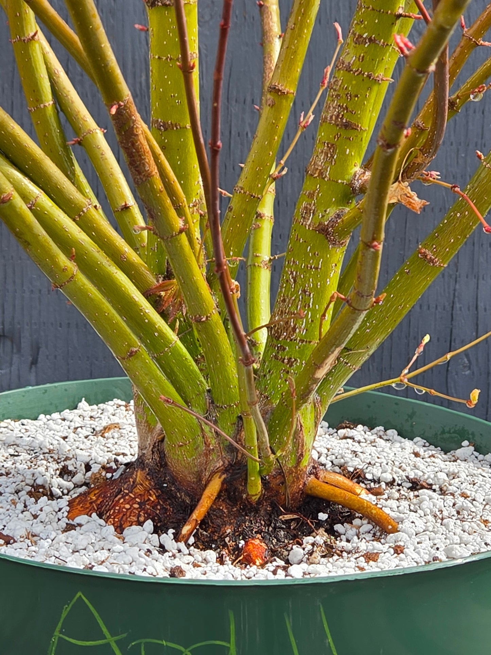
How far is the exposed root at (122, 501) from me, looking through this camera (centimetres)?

~59.4 cm

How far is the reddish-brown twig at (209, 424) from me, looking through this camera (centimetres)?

~52.2 cm

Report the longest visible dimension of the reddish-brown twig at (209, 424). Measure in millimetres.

~63 mm

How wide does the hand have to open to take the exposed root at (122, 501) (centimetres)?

~3.4 cm

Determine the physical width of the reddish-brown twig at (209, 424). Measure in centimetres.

~0.4 cm

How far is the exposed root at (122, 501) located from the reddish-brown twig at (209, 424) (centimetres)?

~10.6 cm

